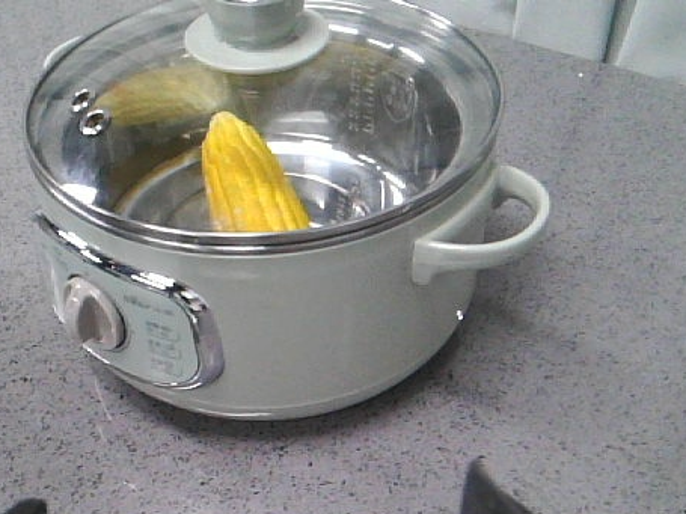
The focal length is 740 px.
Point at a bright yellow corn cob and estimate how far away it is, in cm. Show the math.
Position in the image: (252, 196)
Endpoints: (204, 179), (281, 166)
Size in pixels = √((281 − 204)² + (179 − 166)²) = 78 px
Real size ≈ 4.6 cm
Distance = focal length × real size ÷ size in pixels = 740 × 4.6 ÷ 78 = 43.6 cm
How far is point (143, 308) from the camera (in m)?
0.337
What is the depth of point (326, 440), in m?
0.403
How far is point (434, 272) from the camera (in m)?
0.332
